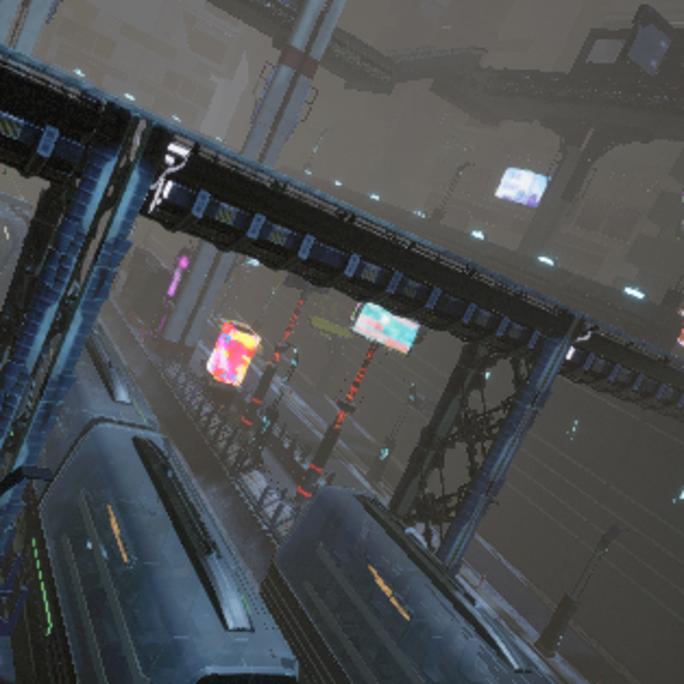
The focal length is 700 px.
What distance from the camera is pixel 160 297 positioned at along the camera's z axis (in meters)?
46.3

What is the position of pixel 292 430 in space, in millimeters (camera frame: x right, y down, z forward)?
(-2950, 4736, 39141)

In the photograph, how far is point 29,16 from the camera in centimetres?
3018

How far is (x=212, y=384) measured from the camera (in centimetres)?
3596

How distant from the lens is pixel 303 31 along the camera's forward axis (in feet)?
122

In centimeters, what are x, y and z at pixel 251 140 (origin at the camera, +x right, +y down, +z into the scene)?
(-522, -1142, 3803)

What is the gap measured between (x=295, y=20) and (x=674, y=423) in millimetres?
27892

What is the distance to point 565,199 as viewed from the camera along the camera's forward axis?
43024 mm

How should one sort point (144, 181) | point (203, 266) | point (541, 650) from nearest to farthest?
point (144, 181) < point (541, 650) < point (203, 266)

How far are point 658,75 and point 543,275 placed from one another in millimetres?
11492

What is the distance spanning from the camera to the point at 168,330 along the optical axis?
39.9 m

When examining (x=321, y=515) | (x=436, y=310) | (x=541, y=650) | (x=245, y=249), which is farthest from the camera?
(x=541, y=650)

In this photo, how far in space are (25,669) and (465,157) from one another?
198ft

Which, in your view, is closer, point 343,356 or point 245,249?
point 245,249

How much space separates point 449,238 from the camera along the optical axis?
4511cm

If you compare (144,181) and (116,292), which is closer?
(144,181)

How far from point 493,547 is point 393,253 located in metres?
24.3

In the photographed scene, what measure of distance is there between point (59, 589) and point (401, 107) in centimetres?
7072

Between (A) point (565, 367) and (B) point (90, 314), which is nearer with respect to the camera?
(B) point (90, 314)

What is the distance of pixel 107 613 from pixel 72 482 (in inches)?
126

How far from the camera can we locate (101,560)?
14.0 m

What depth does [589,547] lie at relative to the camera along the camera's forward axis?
1288 inches

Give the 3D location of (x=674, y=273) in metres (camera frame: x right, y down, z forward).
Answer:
(19.82, -4.41, 44.33)
